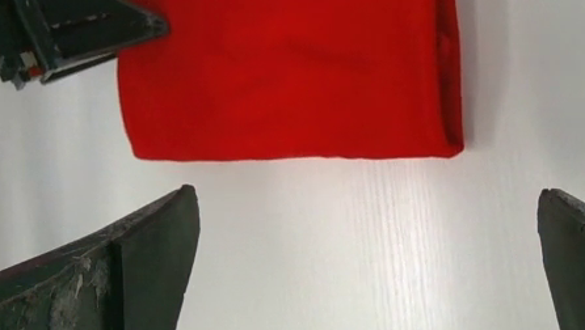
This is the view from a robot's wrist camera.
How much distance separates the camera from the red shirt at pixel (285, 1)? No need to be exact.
about 0.36 metres
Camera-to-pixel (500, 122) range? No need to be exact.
about 0.29 metres
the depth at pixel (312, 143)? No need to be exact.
about 0.36 metres
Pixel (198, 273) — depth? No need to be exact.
about 0.46 metres
